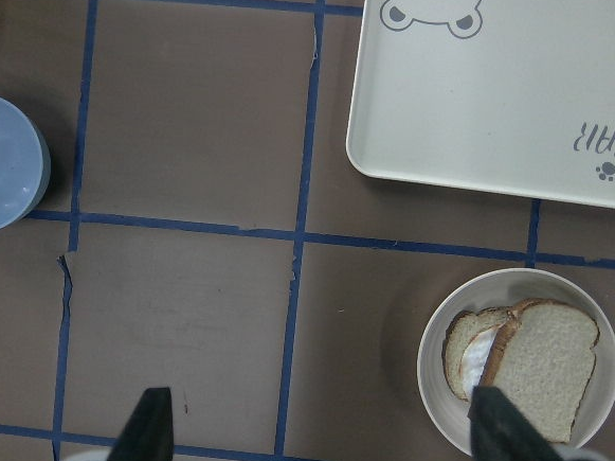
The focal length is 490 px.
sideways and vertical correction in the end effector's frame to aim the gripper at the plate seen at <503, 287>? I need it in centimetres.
right: 21.5 centimetres; down: 4.7 centimetres
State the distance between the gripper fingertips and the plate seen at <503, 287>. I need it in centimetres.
about 40.7 centimetres
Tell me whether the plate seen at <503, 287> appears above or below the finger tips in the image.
above
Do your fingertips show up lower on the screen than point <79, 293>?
yes
